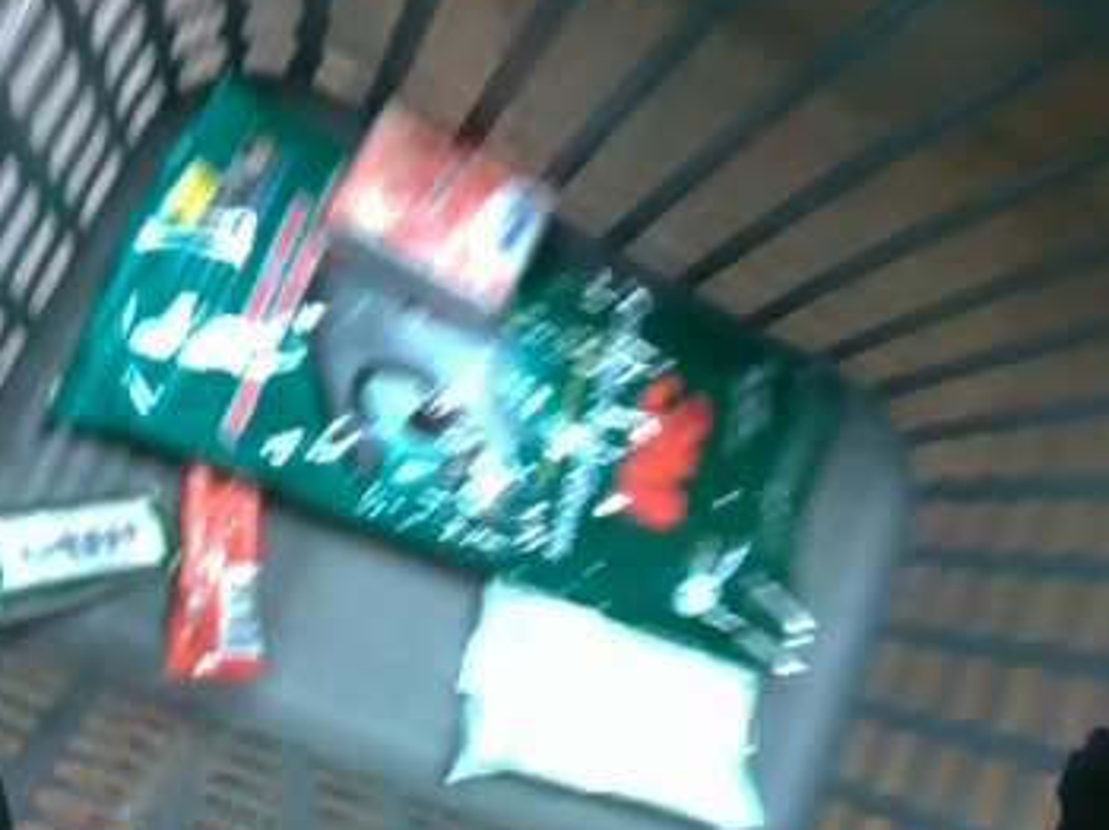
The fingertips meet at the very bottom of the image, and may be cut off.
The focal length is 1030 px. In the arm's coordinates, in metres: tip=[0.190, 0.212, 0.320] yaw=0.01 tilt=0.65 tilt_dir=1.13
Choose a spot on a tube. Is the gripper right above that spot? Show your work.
Tube: pixel (33, 562)
Where the gripper would land: (275, 610)
Offset right in the image: about -0.078 m
Offset up in the image: about 0.018 m
Image right, in the arm's axes = (cos(yaw), sin(yaw)) = (cos(0.01), sin(0.01)) = (1.000, 0.010)
Image up, in the arm's axes = (-sin(yaw), cos(yaw)) = (-0.010, 1.000)
Move = offset right * image right + offset up * image up = -0.078 * (1.000, 0.010) + 0.018 * (-0.010, 1.000) = (-0.078, 0.017) m
Target = tip + move = (0.190, 0.212) + (-0.078, 0.017) = (0.112, 0.229) m
Distance to move = sqrt((-0.078)^2 + 0.017^2) = 0.080 m
Lined up (within 0.02 m)? 0.080 >= 0.02, so no
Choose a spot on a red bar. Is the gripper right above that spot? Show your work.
Red bar: pixel (223, 571)
Where the gripper would land: (275, 610)
Offset right in the image: about -0.020 m
Offset up in the image: about 0.014 m
Image right, in the arm's axes = (cos(yaw), sin(yaw)) = (cos(0.01), sin(0.01)) = (1.000, 0.010)
Image up, in the arm's axes = (-sin(yaw), cos(yaw)) = (-0.010, 1.000)
Move = offset right * image right + offset up * image up = -0.020 * (1.000, 0.010) + 0.014 * (-0.010, 1.000) = (-0.020, 0.014) m
Target = tip + move = (0.190, 0.212) + (-0.020, 0.014) = (0.170, 0.226) m
Distance to move = sqrt((-0.020)^2 + 0.014^2) = 0.024 m
Lined up (within 0.02 m)? 0.024 >= 0.02, so no
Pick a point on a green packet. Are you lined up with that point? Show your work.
Green packet: pixel (476, 397)
Where the gripper would land: (275, 610)
Offset right in the image: about 0.071 m
Offset up in the image: about 0.082 m
Image right, in the arm's axes = (cos(yaw), sin(yaw)) = (cos(0.01), sin(0.01)) = (1.000, 0.010)
Image up, in the arm's axes = (-sin(yaw), cos(yaw)) = (-0.010, 1.000)
Move = offset right * image right + offset up * image up = 0.071 * (1.000, 0.010) + 0.082 * (-0.010, 1.000) = (0.070, 0.083) m
Target = tip + move = (0.190, 0.212) + (0.070, 0.083) = (0.260, 0.295) m
Distance to move = sqrt(0.070^2 + 0.083^2) = 0.109 m
Lined up (within 0.02 m)? 0.109 >= 0.02, so no
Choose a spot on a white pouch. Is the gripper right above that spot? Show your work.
White pouch: pixel (616, 695)
Where the gripper would land: (275, 610)
Offset right in the image: about 0.132 m
Offset up in the image: about -0.033 m
Image right, in the arm's axes = (cos(yaw), sin(yaw)) = (cos(0.01), sin(0.01)) = (1.000, 0.010)
Image up, in the arm's axes = (-sin(yaw), cos(yaw)) = (-0.010, 1.000)
Move = offset right * image right + offset up * image up = 0.132 * (1.000, 0.010) + (-0.033) * (-0.010, 1.000) = (0.132, -0.032) m
Target = tip + move = (0.190, 0.212) + (0.132, -0.032) = (0.322, 0.180) m
Distance to move = sqrt(0.132^2 + (-0.032)^2) = 0.136 m
Lined up (within 0.02 m)? 0.136 >= 0.02, so no
